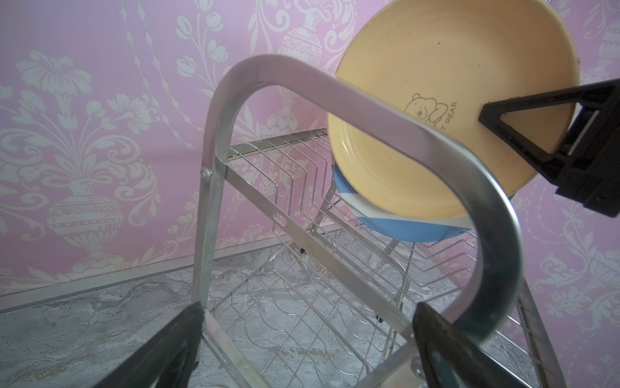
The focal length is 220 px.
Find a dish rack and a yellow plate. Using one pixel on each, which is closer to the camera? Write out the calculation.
Dish rack: pixel (313, 321), depth ≈ 44.3 cm
Yellow plate: pixel (440, 57), depth ≈ 19.8 cm
Depths: 19.8 < 44.3
Closer to the camera: yellow plate
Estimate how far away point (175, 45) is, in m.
0.261
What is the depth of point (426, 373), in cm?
8.5
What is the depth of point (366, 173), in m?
0.245
